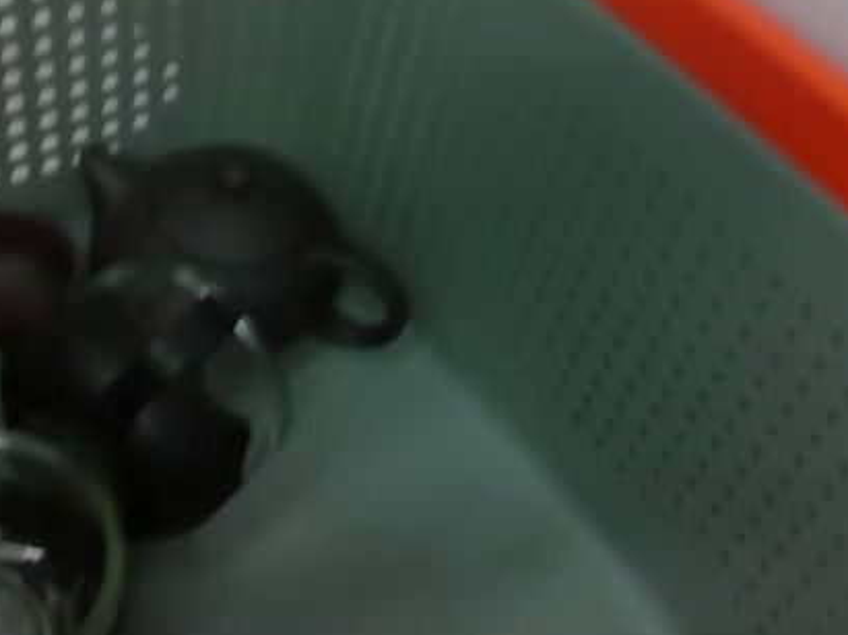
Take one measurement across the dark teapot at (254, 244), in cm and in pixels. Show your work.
Actual size ≈ 11.5 cm
Edges: (81, 167), (407, 313)
Size in the image = sqrt((407 - 81)^2 + (313 - 167)^2) = 357 px
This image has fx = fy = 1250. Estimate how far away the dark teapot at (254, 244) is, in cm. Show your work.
Distance from the camera = focal length * actual size / size in the image = 1250 * 11.5 / 357 = 40.3 cm
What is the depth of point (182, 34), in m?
0.398
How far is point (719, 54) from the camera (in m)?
0.296
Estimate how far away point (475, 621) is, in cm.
36.7
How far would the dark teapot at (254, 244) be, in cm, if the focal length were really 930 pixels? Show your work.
Distance from the camera = focal length * actual size / size in the image = 930 * 11.5 / 357 = 30.0 cm
